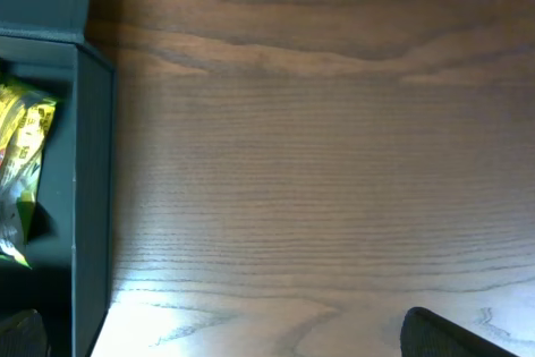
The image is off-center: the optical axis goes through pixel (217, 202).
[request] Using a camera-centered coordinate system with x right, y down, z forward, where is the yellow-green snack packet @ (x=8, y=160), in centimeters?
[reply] (-12.6, -2.5, 22.1)
